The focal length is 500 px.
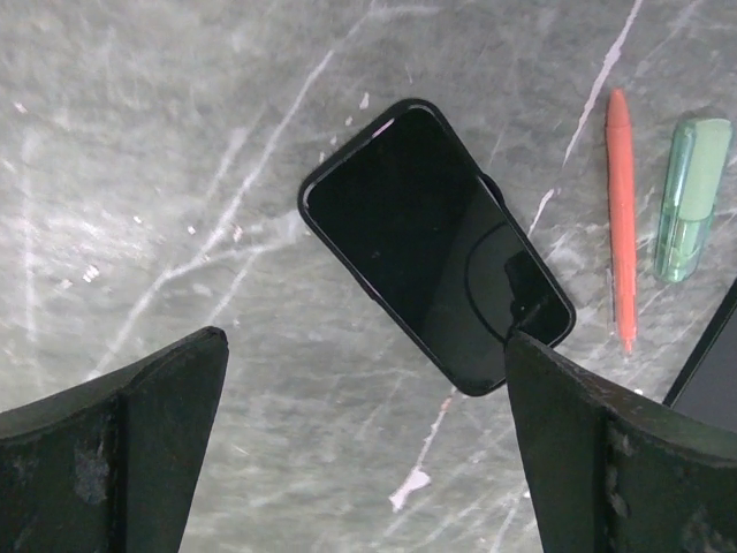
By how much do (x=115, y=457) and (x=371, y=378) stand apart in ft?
0.613

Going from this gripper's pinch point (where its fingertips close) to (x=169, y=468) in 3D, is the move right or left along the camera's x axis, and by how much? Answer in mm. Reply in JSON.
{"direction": "left", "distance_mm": 43}

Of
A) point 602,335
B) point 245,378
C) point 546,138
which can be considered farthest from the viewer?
point 602,335

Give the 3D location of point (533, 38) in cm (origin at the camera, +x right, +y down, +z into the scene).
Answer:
(7.3, -10.4, 21.5)

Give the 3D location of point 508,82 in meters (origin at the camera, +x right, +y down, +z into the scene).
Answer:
(0.063, -0.087, 0.221)

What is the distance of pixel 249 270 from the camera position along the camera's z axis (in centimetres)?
23.7

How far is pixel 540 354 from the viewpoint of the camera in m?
0.115

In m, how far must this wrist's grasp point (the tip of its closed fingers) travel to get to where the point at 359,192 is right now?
0.088

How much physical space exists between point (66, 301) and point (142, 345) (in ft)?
0.127

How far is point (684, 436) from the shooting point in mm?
70

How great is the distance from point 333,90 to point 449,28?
56 mm

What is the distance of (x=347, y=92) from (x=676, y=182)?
167mm

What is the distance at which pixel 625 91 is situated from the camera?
229 millimetres

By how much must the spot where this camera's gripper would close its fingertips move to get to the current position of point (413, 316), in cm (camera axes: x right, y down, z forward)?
(2.4, 0.1, 9.6)

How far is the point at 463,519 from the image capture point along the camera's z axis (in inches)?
12.58

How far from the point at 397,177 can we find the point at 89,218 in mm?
136

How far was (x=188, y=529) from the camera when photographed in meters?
0.292

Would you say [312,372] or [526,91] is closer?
[526,91]

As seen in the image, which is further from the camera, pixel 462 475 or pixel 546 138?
pixel 462 475

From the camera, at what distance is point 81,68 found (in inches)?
7.78

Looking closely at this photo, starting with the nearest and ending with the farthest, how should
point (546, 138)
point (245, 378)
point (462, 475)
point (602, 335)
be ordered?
1. point (546, 138)
2. point (245, 378)
3. point (602, 335)
4. point (462, 475)

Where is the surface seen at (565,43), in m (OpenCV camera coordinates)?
(0.088, -0.104, 0.218)

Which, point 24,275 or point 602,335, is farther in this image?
point 602,335

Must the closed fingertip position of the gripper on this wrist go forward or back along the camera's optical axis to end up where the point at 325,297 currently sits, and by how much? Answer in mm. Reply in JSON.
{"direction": "forward", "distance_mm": 99}

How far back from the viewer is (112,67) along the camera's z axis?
0.199 m

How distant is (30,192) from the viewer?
0.696 feet

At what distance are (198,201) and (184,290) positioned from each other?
0.145 feet
